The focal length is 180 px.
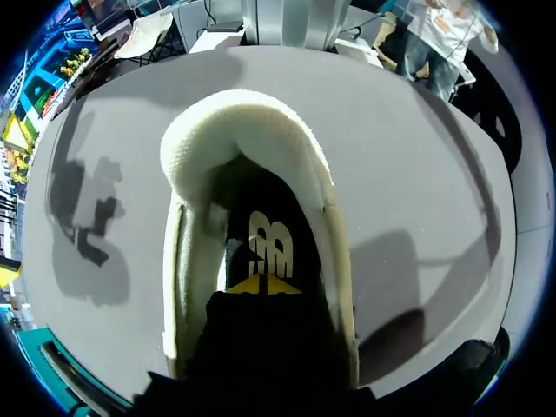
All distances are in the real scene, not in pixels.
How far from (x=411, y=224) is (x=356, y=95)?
17.0 centimetres

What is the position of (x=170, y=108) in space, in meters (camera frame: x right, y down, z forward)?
(-0.126, -0.124, 0.179)

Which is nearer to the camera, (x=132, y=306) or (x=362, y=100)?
(x=132, y=306)

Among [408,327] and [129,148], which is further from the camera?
[129,148]

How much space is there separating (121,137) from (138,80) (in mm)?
132

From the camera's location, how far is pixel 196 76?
0.624 ft

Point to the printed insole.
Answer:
(271, 248)

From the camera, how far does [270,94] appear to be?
182 millimetres

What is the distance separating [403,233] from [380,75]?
0.25m

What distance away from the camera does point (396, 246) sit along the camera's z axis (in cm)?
15.0

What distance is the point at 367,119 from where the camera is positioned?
0.587 ft

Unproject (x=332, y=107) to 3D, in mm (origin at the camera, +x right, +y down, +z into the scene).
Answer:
(69, -115, 180)

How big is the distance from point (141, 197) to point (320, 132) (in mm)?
197

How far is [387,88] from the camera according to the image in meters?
0.20

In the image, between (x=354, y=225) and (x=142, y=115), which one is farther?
(x=142, y=115)

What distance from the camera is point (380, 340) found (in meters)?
0.13

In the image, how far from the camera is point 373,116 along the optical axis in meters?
0.18

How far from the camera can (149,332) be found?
12.8 cm
